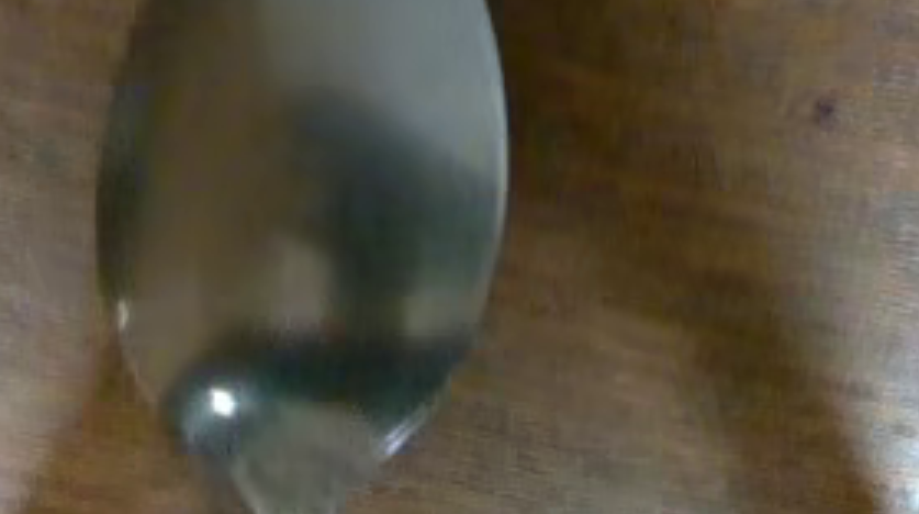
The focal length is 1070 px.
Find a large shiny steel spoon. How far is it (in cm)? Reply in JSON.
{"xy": [307, 143], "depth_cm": 7.1}
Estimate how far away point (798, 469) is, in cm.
9.1
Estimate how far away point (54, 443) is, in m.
0.090
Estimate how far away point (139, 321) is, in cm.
7.7
